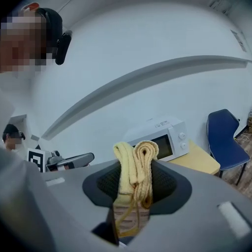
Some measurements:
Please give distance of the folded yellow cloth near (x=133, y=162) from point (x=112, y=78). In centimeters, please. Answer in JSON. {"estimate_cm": 75.6}
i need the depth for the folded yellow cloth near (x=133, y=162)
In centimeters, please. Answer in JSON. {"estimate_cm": 8.6}
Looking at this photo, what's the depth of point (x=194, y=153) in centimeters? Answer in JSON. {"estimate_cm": 35.5}
